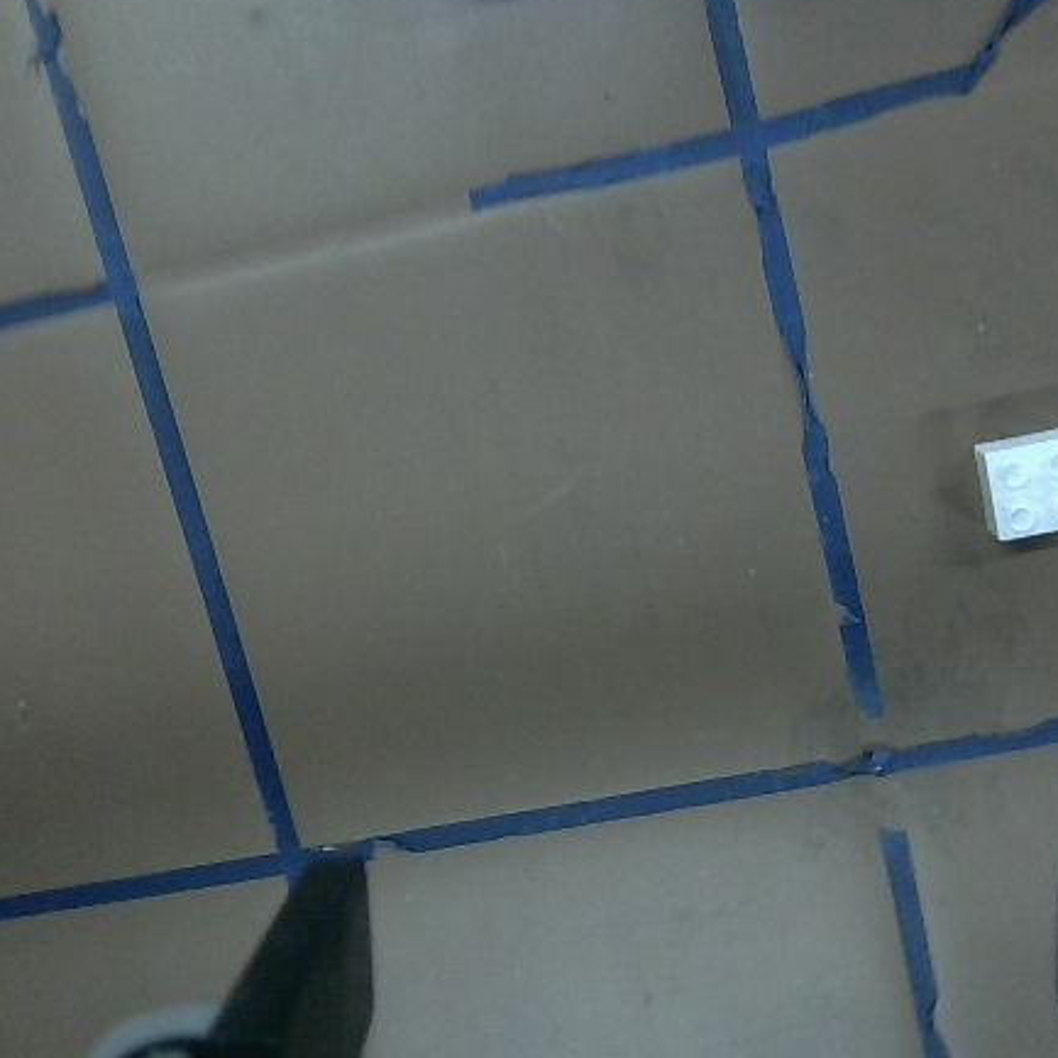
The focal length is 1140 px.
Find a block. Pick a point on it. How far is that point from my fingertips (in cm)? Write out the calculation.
Where the fingertips would meet: pixel (709, 880), depth ~ 16.0 cm
Block: pixel (1029, 472), depth ~ 38.9 cm
Ahead = object depth - fingertip depth = 38.9 - 16.0 = 22.9 cm
Right of the fingertips ~ 12.7 cm
Down from the fingertips ~ -5.7 cm
Straight-line distance = sqrt(ahead**2 + right**2 + down**2) = sqrt(22.9**2 + 12.7**2 + (-5.7)**2) = 26.8 cm
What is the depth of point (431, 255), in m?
0.416
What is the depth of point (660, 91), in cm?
39.9
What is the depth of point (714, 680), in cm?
43.4
